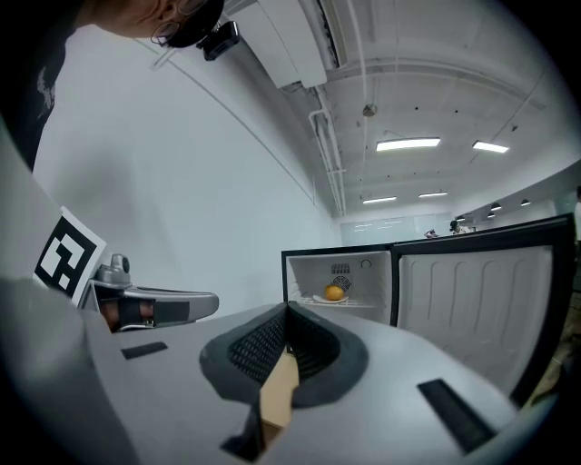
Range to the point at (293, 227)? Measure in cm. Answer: Approx. 140.9 centimeters.
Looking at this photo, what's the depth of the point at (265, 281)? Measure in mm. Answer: Approx. 857 millimeters.
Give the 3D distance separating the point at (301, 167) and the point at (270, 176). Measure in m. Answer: Approx. 1.080 meters.
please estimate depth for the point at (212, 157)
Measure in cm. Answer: Approx. 59.4 centimeters.
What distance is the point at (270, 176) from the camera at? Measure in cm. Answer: Approx. 113.0 centimeters.
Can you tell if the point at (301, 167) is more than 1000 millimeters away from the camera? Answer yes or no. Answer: Yes.
